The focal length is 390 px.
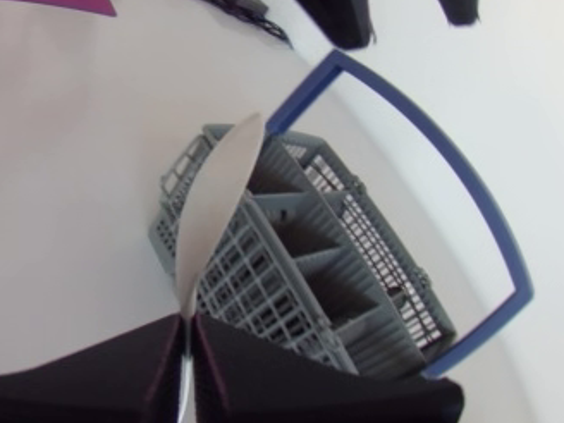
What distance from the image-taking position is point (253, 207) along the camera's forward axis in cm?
23.4

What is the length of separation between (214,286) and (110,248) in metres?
0.10

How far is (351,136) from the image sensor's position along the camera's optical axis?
816 mm

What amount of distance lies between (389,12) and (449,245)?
0.56m

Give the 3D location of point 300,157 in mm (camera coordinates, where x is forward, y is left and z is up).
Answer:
(371, -18, 51)

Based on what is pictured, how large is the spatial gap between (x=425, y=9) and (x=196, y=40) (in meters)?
0.53

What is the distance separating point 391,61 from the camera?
0.86 metres

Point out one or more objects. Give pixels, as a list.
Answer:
- thin white utensil [212,212]

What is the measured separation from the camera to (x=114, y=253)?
0.29 m

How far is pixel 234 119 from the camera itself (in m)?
0.56

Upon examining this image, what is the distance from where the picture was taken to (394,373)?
0.25 meters

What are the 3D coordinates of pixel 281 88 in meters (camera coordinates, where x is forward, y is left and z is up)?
(0.768, -0.005, 0.247)

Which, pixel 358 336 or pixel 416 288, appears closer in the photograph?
pixel 358 336

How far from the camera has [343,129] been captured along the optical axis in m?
0.81

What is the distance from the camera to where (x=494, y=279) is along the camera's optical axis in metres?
0.70

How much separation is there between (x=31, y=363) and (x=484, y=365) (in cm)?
64.0

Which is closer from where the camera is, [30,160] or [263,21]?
[30,160]

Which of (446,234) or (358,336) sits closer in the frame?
(358,336)
